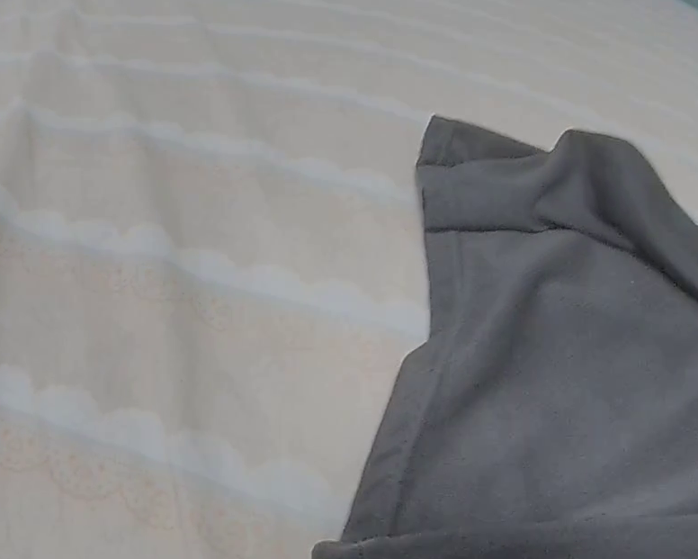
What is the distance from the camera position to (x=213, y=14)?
35.1 cm

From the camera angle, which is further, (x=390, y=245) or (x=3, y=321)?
(x=390, y=245)

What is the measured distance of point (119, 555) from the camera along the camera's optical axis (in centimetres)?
11.3

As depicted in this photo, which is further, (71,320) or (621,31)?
(621,31)

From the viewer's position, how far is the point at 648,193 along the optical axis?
0.213 meters

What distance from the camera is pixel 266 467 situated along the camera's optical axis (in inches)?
5.43

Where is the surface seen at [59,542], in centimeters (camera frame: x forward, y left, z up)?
(11.1, 8.8, -7.7)

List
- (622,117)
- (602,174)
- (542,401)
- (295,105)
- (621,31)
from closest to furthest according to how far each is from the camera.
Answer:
1. (542,401)
2. (602,174)
3. (295,105)
4. (622,117)
5. (621,31)

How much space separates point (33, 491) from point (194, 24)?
0.342 metres

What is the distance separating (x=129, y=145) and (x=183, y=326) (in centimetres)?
12.1

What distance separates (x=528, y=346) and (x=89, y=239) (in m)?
0.185

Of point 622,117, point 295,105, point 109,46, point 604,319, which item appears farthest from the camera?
point 622,117

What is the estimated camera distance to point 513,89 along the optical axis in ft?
1.082

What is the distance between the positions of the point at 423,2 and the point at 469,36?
3.11 inches

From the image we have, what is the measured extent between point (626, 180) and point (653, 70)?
35.5 cm

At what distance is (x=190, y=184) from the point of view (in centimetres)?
21.6

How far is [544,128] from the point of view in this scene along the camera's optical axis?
0.300 meters

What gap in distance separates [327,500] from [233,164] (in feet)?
0.543

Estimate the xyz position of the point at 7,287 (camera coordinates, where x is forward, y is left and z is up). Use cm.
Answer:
(16.6, 14.0, 0.2)

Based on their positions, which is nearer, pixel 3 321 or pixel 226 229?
pixel 3 321

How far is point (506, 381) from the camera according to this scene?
159 mm

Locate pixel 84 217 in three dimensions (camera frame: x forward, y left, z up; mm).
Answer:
(194, 118, 31)

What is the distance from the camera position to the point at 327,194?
0.223 metres
